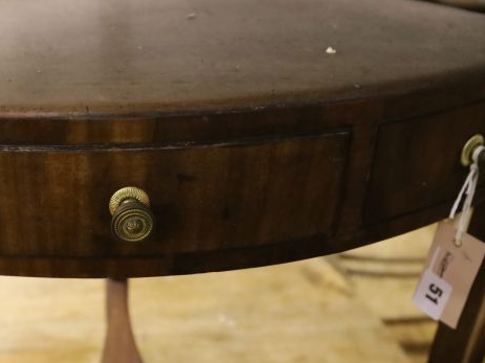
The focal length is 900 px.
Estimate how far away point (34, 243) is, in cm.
51.5
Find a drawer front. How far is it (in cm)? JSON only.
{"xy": [89, 181], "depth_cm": 49.3}
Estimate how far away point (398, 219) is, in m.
0.55
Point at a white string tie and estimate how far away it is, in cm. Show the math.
Location: (465, 199)
Edge pixels: (456, 246), (480, 145)
Size in pixels = √((480 - 456)² + (246 - 145)²) = 104 px
True size ≈ 6.5 cm
Distance from the camera = focal length × true size / size in pixels = 900 × 6.5 / 104 = 56.2 cm
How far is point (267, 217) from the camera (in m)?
0.52
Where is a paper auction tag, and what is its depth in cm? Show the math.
Location: (448, 274)
Edge pixels: (436, 319), (455, 225)
Size in pixels = √((455 - 436)² + (319 - 225)²) = 96 px
True size ≈ 7.0 cm
Distance from the camera = focal length × true size / size in pixels = 900 × 7.0 / 96 = 65.6 cm
